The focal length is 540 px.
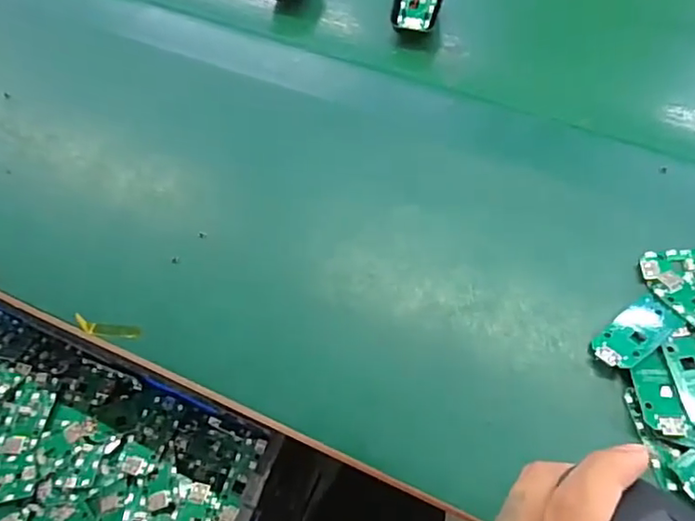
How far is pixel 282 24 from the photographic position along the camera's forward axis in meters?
0.511

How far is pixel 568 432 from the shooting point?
0.336 meters

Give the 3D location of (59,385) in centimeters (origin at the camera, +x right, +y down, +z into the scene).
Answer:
(-23.8, 10.3, 45.8)

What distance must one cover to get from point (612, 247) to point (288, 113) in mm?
274

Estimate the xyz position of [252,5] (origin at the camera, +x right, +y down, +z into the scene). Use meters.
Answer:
(-0.093, -0.251, 0.531)

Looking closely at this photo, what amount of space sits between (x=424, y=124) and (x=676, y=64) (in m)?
0.449

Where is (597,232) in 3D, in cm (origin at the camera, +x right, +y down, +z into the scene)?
(18.0, -2.1, 38.6)

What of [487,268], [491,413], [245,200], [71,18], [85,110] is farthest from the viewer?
[71,18]

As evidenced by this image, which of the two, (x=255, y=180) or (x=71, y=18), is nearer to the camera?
(x=255, y=180)

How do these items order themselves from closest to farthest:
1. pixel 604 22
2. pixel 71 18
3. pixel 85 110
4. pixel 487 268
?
pixel 487 268 < pixel 85 110 < pixel 71 18 < pixel 604 22

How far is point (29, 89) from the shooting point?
47.8cm

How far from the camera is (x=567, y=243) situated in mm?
385

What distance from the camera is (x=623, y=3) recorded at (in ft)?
2.167

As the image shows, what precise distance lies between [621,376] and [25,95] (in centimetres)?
52.0

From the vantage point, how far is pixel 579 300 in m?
0.365

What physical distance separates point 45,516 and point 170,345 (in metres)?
0.178

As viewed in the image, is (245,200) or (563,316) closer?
(563,316)

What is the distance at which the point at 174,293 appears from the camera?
1.278 ft

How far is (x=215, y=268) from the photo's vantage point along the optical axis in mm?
393

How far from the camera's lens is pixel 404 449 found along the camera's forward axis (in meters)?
0.337

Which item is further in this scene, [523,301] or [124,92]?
[124,92]

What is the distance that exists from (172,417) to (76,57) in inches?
12.90

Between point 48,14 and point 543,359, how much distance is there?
53.7 cm
